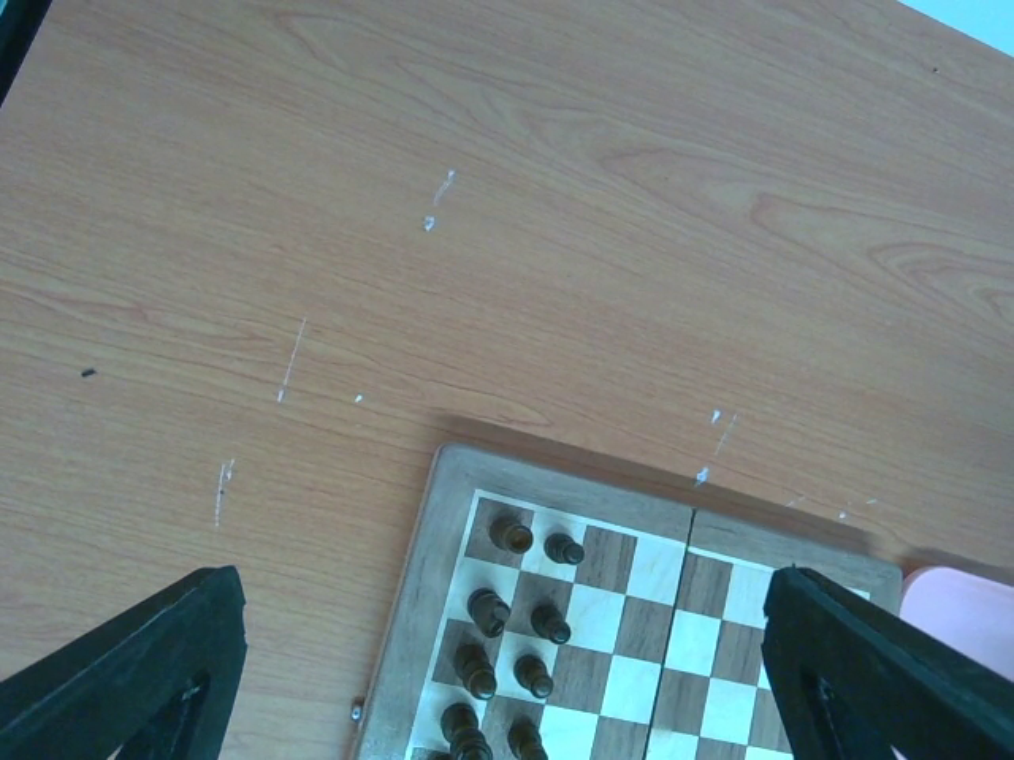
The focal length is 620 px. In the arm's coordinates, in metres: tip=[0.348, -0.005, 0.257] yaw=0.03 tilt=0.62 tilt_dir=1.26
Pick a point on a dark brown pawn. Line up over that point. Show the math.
Dark brown pawn: pixel (472, 668)
Spot straight below the gripper: (398, 512)
Gap right in the picture ≈ 0.033 m
Gap up in the picture ≈ -0.069 m
Picture right, in the arm's axes = (cos(yaw), sin(yaw)) = (cos(0.03), sin(0.03)) = (1.000, 0.030)
Picture up, in the arm's axes = (-sin(yaw), cos(yaw)) = (-0.030, 1.000)
Move = gap right * picture right + gap up * picture up = 0.033 * (1.000, 0.030) + (-0.069) * (-0.030, 1.000) = (0.035, -0.068) m
Target = tip + move = (0.348, -0.005) + (0.035, -0.068) = (0.383, -0.073) m
Distance to move = sqrt(0.035^2 + (-0.068)^2) = 0.076 m
Lined up before moving (within 0.02 m)? 0.076 >= 0.02, so no
